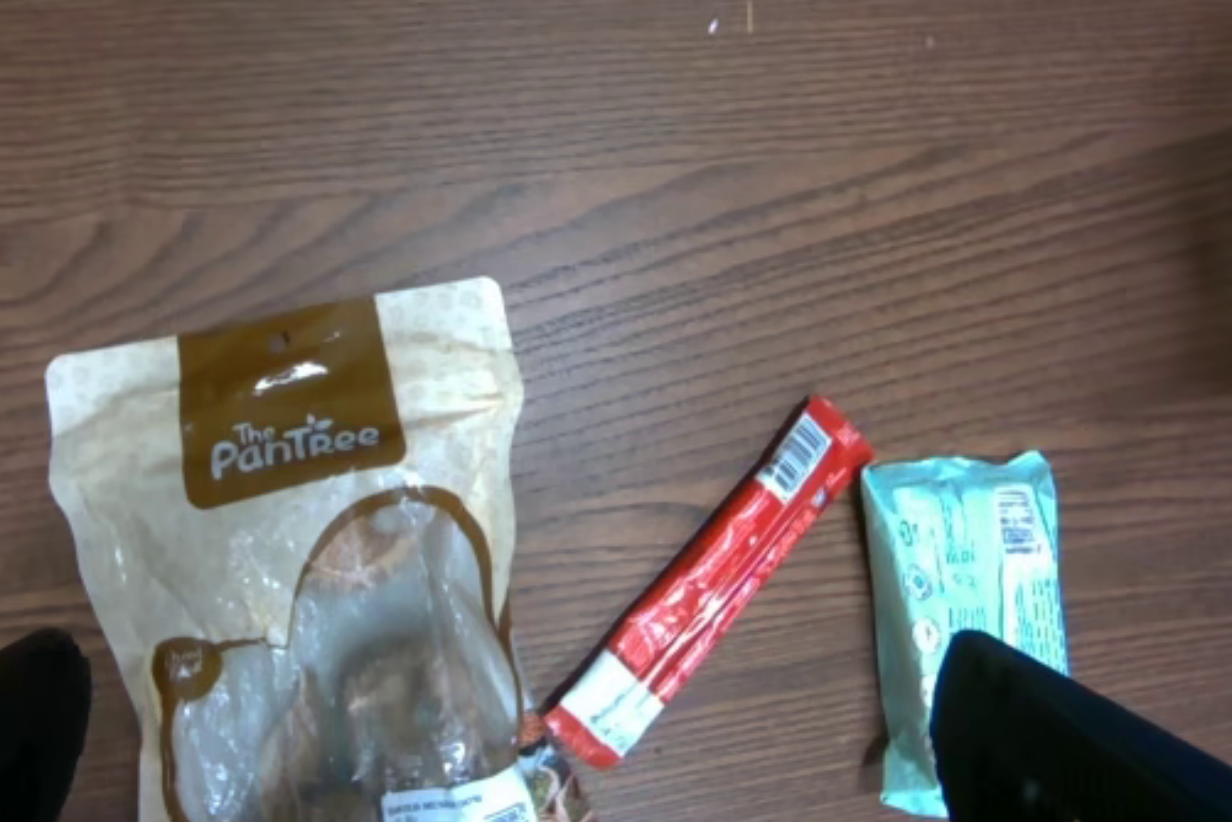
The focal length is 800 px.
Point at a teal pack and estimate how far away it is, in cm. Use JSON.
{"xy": [965, 515], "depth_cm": 29.6}
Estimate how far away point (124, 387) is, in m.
0.270
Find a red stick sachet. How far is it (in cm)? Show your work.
Position in the image: (679, 616)
Edges: (571, 750), (843, 419)
Size in the image = √((843 − 571)² + (750 − 419)²) = 428 px
Physical size ≈ 15.7 cm
Depth = focal length × physical size / size in the image = 800 × 15.7 / 428 = 29.3 cm
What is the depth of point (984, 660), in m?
0.083
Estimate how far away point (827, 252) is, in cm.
31.7
